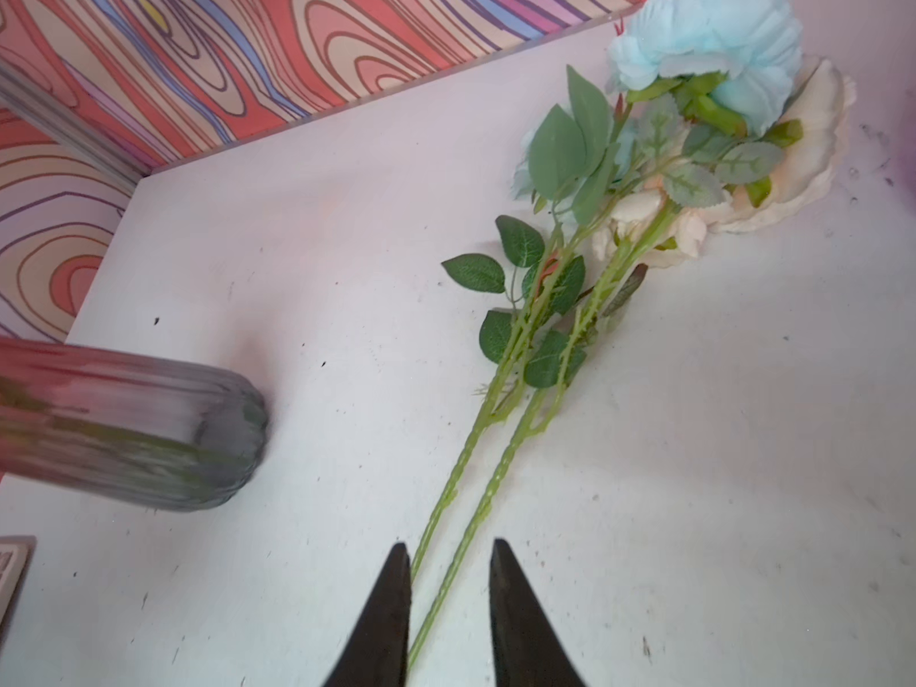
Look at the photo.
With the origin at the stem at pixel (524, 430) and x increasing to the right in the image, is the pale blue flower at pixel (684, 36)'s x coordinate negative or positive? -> positive
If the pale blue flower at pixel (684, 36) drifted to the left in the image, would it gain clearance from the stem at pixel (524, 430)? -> no
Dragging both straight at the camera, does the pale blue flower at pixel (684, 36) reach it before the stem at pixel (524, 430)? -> yes
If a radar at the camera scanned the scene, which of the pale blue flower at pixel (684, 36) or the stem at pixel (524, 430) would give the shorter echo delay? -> the pale blue flower
